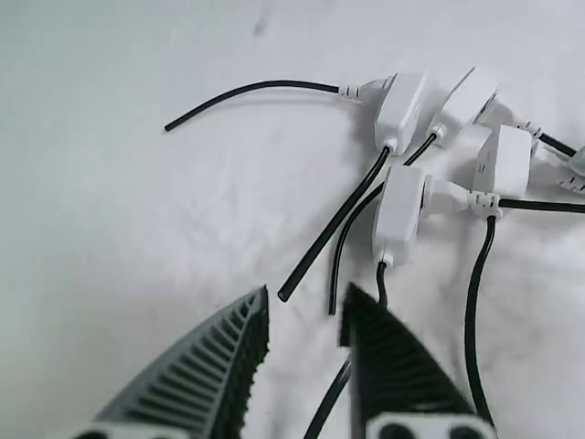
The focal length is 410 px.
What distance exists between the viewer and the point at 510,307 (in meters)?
0.210

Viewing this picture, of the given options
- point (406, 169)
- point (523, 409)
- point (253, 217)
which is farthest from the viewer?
point (253, 217)

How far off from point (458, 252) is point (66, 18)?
37.4cm

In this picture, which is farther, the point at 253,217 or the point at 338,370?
the point at 253,217

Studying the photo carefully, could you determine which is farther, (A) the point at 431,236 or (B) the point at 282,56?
(B) the point at 282,56

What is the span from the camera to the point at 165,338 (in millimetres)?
212

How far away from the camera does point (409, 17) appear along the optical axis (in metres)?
0.337

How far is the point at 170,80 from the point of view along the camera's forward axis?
0.313 meters

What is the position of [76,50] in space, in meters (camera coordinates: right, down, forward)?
(-0.177, -0.137, 0.338)

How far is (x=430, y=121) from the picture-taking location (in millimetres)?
277

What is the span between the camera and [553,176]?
0.761 feet

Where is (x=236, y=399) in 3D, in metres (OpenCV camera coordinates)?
(-0.012, 0.039, 0.089)

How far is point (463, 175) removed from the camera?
253 millimetres

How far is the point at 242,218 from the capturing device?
0.246 metres

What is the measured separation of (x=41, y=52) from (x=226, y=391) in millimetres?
363

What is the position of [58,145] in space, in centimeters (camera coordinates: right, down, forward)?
(-16.1, -5.0, 28.4)

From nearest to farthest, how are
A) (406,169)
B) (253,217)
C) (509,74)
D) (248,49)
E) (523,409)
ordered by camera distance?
(523,409) < (406,169) < (253,217) < (509,74) < (248,49)

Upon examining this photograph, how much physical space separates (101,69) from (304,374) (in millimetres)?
276

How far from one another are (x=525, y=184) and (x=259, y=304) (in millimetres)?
170

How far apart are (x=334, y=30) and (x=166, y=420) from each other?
0.324 meters

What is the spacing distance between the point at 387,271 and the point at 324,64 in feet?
0.566

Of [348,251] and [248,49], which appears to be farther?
[248,49]

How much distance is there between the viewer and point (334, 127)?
0.280 meters
